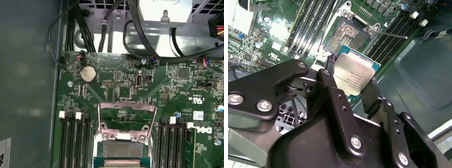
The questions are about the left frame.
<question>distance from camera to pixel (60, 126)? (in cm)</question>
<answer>25 centimetres.</answer>
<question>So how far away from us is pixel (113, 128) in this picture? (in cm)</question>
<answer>25 centimetres.</answer>
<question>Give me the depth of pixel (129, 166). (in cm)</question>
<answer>15 centimetres.</answer>
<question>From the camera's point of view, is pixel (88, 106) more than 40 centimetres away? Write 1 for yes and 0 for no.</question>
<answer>0</answer>
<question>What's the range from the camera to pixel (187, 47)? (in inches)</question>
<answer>11 inches.</answer>
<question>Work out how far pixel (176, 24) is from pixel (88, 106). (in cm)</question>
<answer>14 centimetres.</answer>
